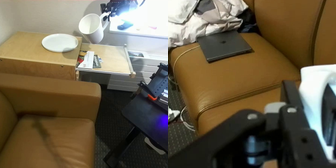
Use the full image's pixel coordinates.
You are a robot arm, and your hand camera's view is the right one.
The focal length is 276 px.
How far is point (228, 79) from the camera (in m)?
1.206
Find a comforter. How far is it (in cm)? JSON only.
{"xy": [188, 14], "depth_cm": 154.6}
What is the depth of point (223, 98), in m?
1.115
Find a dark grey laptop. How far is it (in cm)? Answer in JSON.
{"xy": [224, 45], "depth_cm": 141.0}
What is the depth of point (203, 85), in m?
1.191
